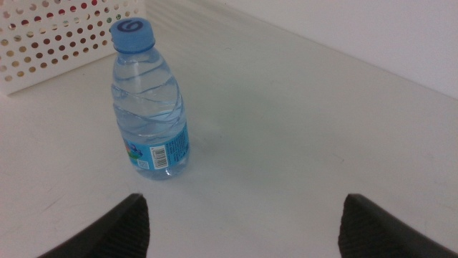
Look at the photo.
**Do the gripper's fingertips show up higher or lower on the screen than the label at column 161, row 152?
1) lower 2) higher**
1

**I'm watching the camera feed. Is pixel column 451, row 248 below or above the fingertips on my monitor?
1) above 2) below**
2

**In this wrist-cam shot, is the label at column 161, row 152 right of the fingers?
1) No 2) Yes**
1

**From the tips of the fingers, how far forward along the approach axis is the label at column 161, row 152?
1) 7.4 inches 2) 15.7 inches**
1

